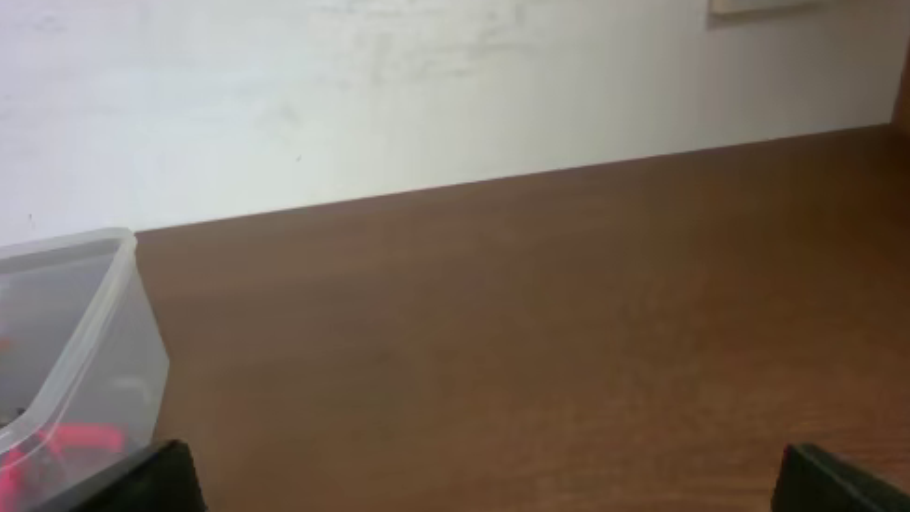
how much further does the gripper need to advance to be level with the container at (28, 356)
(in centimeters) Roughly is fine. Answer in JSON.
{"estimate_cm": 25}
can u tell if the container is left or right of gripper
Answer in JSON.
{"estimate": "left"}
